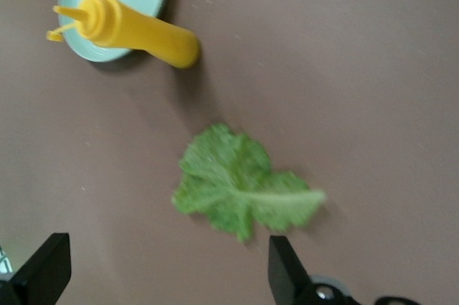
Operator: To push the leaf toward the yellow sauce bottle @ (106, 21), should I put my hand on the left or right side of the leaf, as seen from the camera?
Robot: right
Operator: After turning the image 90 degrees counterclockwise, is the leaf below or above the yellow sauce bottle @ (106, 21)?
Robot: above
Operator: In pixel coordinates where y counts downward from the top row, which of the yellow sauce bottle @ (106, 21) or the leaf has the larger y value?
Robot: the leaf
